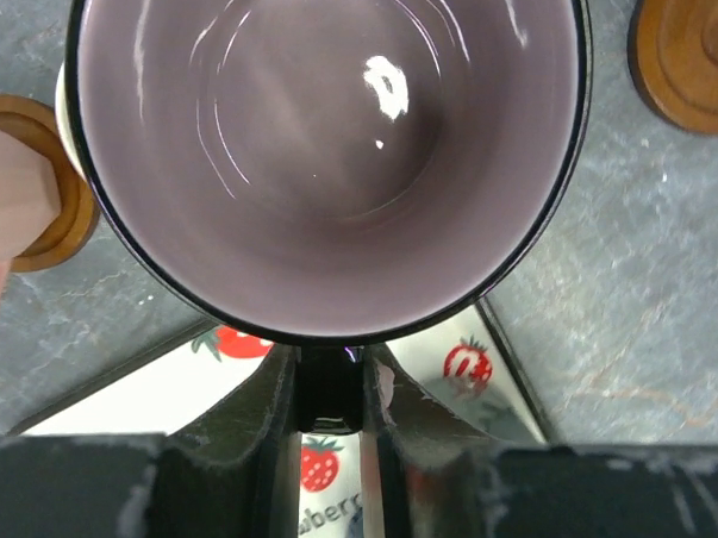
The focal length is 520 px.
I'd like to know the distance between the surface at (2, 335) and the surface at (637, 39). 43.5 centimetres.
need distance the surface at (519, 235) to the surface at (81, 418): 34.9 centimetres.
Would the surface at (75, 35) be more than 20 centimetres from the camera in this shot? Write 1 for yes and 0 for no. 0
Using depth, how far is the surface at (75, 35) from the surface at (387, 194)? 8.1 centimetres.
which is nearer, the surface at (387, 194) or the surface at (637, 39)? The surface at (387, 194).
